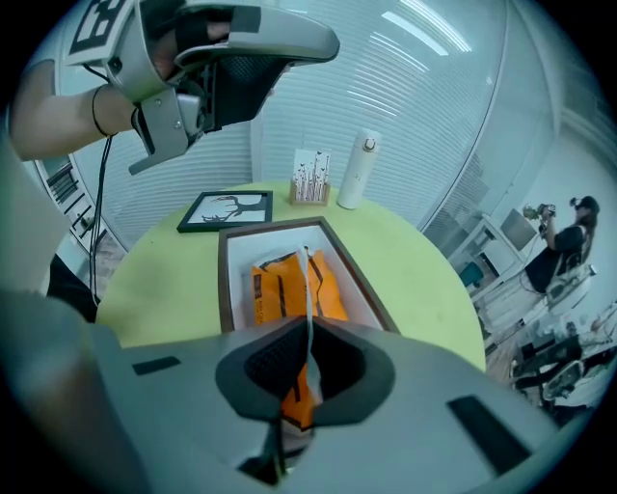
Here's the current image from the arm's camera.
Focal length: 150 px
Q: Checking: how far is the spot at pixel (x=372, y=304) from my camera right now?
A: 11.3 cm
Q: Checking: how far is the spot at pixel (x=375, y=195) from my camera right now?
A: 63.2 cm
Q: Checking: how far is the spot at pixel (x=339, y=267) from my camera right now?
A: 14.7 cm
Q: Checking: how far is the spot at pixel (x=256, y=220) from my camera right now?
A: 28.2 cm
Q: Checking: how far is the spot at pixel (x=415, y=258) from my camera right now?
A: 29.3 cm
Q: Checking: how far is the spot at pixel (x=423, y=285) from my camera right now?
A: 24.3 cm
